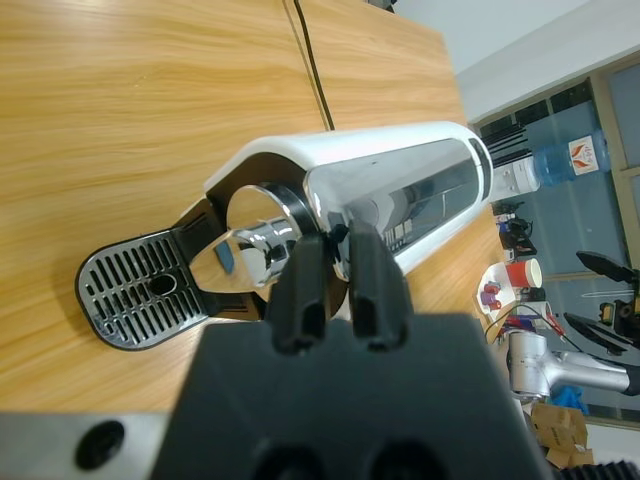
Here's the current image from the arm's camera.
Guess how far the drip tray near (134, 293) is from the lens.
around 22.6 centimetres
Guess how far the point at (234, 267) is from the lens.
around 13.3 centimetres
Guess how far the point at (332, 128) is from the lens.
around 43.9 centimetres
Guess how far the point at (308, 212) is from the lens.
around 12.8 centimetres
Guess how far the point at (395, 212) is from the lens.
around 14.3 centimetres
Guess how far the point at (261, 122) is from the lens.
around 35.5 centimetres
